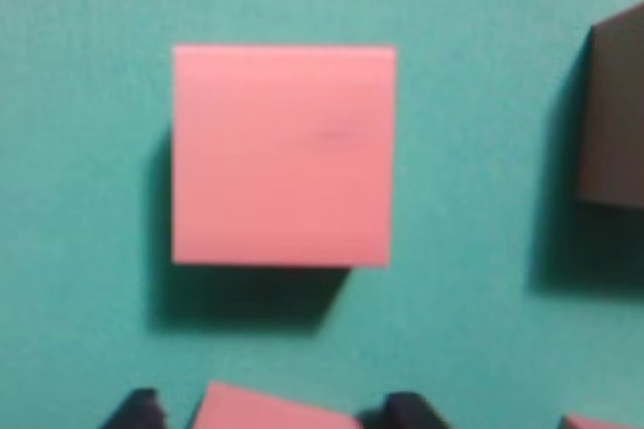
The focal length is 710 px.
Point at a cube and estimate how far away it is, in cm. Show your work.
Position in the image: (284, 128)
Endpoints: (172, 154), (391, 157)
Size in pixels = √((391 - 172)² + (157 - 154)²) = 219 px
Real size ≈ 2.9 cm
Distance = focal length · real size / size in pixels = 710 · 2.9 / 219 = 9.4 cm
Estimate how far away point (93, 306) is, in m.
0.129
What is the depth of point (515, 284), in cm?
12.7
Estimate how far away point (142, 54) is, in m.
0.125
